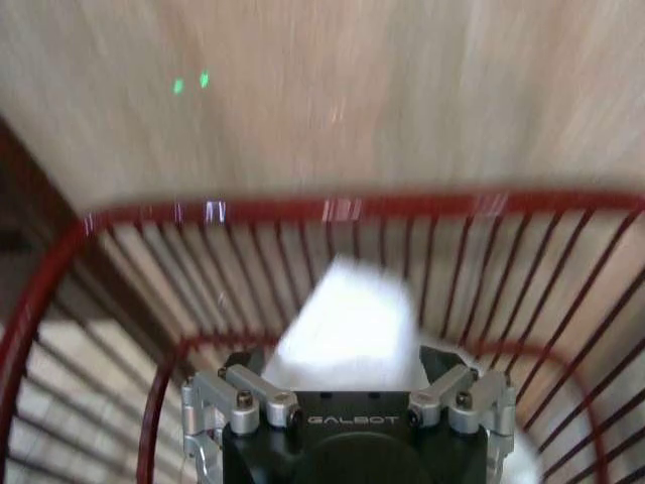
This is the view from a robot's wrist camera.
Input: the spot at pixel (417, 208) or the spot at pixel (512, 312) nearer to camera
Output: Should be the spot at pixel (417, 208).
Input: Who's closer to the camera, the spot at pixel (185, 247) or the spot at pixel (294, 410)?
Output: the spot at pixel (294, 410)
Input: So how far away from us is the spot at pixel (410, 206) in this picture?
Output: It's 21.2 centimetres away.
Input: Distance of the spot at pixel (445, 370) from the lens?
Output: The depth is 16.1 centimetres.
Input: Along the viewing direction, how far away is the spot at pixel (204, 438)?
Output: That's 15.0 centimetres.
Input: Measure the spot at pixel (445, 370) to the spot at pixel (417, 208), straight line.
Output: Looks like 8.2 centimetres.
